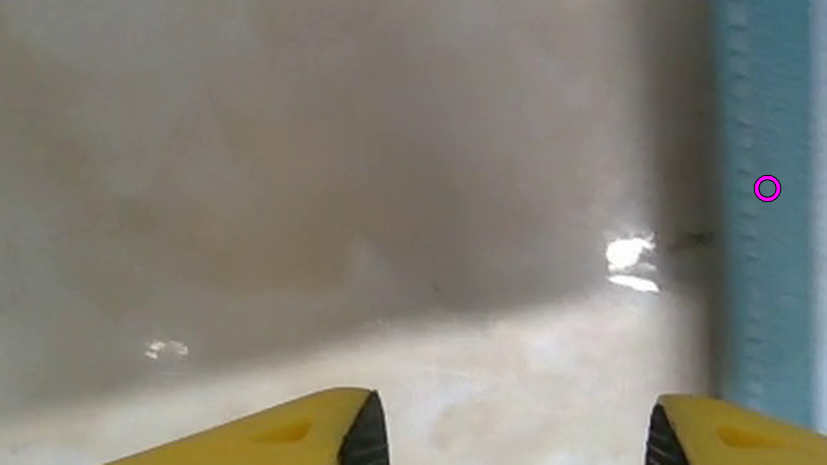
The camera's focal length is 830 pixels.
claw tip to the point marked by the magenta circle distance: 4.4 cm
